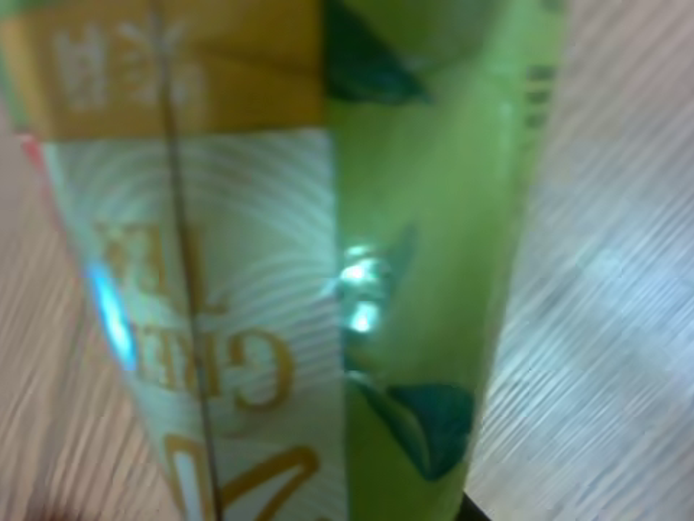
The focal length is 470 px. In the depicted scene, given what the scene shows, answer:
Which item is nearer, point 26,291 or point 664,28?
point 664,28

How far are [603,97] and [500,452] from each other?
0.181m

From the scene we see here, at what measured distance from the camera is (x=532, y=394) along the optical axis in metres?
0.239

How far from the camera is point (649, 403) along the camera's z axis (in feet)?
0.783

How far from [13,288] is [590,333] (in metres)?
0.283

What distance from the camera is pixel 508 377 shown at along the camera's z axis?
23.6 cm

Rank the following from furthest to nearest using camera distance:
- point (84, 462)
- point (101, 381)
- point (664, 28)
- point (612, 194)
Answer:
point (84, 462), point (101, 381), point (612, 194), point (664, 28)

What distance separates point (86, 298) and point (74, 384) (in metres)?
0.054

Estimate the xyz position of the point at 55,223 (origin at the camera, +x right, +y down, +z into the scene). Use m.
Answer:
(-0.136, -0.017, 0.215)

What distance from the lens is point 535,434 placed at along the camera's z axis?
9.76 inches

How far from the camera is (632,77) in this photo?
0.185m

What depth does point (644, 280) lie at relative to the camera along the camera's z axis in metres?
0.215

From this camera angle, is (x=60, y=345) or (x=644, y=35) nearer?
(x=644, y=35)

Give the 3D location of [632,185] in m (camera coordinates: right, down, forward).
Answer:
(0.122, -0.032, 0.200)

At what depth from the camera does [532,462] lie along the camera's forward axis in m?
0.255

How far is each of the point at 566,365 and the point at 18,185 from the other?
27.3 centimetres

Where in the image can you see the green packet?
(259, 261)

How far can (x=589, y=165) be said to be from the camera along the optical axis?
198 millimetres
